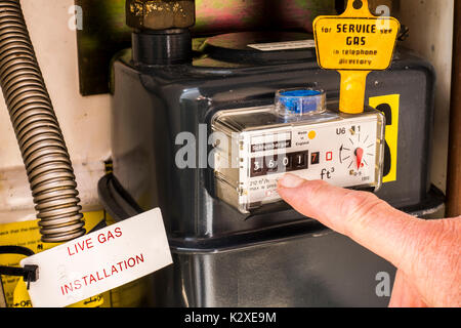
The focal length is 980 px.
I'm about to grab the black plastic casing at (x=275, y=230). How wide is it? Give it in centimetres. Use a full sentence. The width across the black plastic casing at (x=275, y=230) works out to 19.8 cm.
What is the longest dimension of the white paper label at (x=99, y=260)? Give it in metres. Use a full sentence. Judging from the image, the white paper label at (x=99, y=260) is about 0.088 m long.
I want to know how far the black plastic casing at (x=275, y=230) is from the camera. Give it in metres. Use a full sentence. From the viewpoint of this photo, the black plastic casing at (x=275, y=230) is 0.584 m away.
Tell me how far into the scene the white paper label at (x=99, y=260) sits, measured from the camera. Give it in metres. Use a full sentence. From the lens, the white paper label at (x=99, y=260) is about 0.581 m away.
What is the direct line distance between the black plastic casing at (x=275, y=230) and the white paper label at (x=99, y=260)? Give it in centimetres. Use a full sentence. A straight line from the black plastic casing at (x=275, y=230) to the white paper label at (x=99, y=260) would be 10.6 cm long.
